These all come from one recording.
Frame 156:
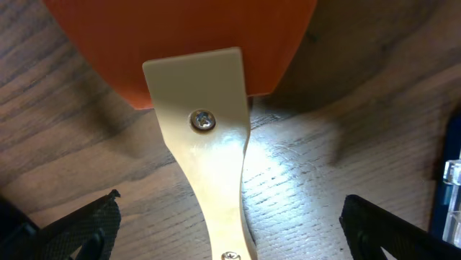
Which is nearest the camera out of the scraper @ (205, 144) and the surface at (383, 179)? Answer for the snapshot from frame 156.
That would be the scraper @ (205, 144).
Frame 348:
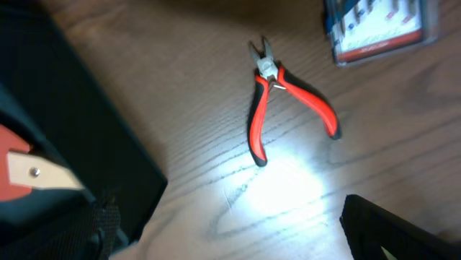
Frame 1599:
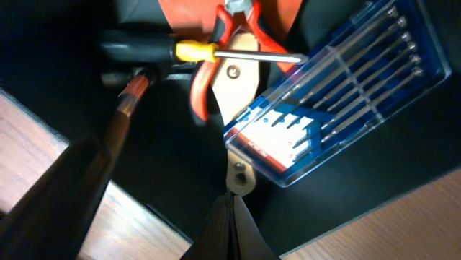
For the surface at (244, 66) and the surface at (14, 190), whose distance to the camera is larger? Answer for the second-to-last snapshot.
The surface at (14, 190) lies farther out.
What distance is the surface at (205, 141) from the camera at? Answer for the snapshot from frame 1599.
Estimated at 19.3 centimetres.
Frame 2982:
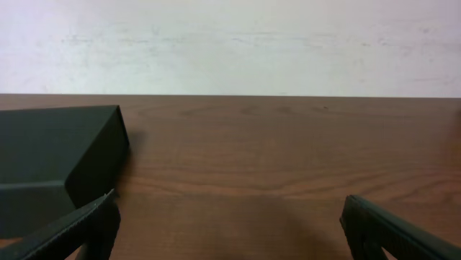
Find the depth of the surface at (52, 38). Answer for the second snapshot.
18.8 centimetres or so.
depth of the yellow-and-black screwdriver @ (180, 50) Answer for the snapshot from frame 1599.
It's roughly 13.6 centimetres from the lens.
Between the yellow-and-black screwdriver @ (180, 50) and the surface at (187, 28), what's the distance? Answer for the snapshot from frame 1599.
Roughly 2.6 centimetres in a straight line.
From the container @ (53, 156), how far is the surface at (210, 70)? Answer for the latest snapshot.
39.7 centimetres or so.
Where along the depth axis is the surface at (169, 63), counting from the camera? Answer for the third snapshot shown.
It's roughly 14.4 centimetres from the lens.
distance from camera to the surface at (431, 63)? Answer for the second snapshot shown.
The camera is 19.2 centimetres from the surface at (431, 63).
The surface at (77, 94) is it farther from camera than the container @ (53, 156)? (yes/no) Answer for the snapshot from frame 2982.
yes
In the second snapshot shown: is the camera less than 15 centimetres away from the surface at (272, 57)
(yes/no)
no
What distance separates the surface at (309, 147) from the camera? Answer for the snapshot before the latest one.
The camera is 17.3 centimetres from the surface at (309, 147).
